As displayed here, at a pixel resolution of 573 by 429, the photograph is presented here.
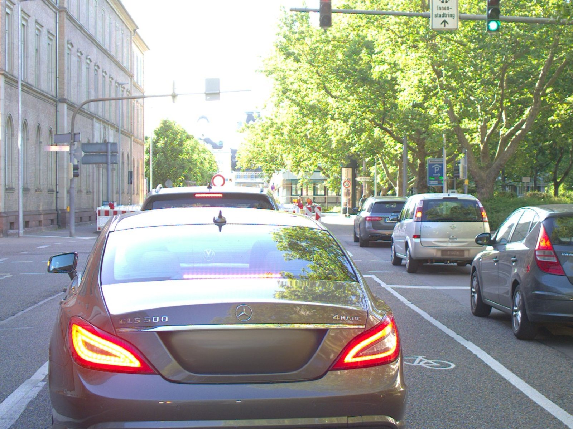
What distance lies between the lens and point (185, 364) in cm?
564

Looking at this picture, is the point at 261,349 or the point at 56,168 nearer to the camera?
the point at 261,349

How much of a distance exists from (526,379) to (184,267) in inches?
189

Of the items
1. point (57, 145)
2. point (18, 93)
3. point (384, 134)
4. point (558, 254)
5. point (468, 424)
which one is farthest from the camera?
point (384, 134)

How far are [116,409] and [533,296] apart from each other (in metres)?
8.26

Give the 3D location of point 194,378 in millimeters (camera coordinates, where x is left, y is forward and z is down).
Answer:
(424, 5653, 751)

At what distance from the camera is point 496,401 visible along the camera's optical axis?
30.4ft

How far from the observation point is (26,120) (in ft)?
154

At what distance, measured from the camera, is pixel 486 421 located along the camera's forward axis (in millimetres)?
8369

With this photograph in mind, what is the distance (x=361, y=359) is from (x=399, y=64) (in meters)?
51.5

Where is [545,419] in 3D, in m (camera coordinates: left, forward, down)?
(-1.79, 8.50, 1.41)

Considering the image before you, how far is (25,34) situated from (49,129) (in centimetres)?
660

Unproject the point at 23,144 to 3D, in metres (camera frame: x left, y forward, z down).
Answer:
(10.02, 46.65, -2.66)

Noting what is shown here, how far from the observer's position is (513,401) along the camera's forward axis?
9.31 metres

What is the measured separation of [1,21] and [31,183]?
6.79 m

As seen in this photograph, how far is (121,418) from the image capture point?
219 inches

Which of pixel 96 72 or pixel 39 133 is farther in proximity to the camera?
pixel 96 72

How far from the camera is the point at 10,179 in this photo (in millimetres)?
44168

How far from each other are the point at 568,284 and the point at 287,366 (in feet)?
23.8

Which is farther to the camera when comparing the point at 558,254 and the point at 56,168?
the point at 56,168

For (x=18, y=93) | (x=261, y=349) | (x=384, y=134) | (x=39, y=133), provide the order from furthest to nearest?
(x=384, y=134) > (x=39, y=133) > (x=18, y=93) > (x=261, y=349)

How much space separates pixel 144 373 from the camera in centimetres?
559

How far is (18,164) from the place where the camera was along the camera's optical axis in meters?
46.4
